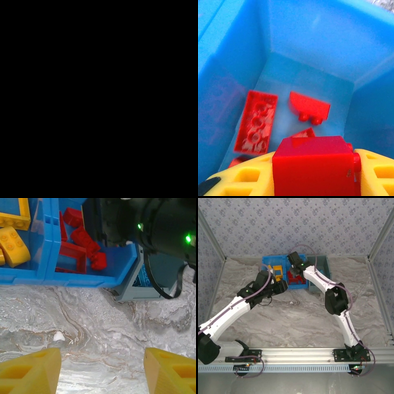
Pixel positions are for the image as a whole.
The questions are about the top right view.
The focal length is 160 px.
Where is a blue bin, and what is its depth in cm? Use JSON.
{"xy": [380, 53], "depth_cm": 15.6}
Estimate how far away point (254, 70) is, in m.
0.17
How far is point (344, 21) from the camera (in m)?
0.14
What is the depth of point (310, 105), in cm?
17.4
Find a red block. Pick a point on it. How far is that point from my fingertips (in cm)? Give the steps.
Where the fingertips would meet: pixel (317, 158), depth ≈ 9.3 cm
Red block: pixel (312, 163), depth ≈ 7.3 cm
Forward = object depth - fingertip depth = 7.3 - 9.3 = -2.0 cm
Right of the fingertips ≈ -0.2 cm
Down from the fingertips ≈ -0.5 cm
Distance = sqrt(forward^2 + right^2 + down^2) = sqrt((-2.0)^2 + (-0.2)^2 + (-0.5)^2) = 2.1 cm
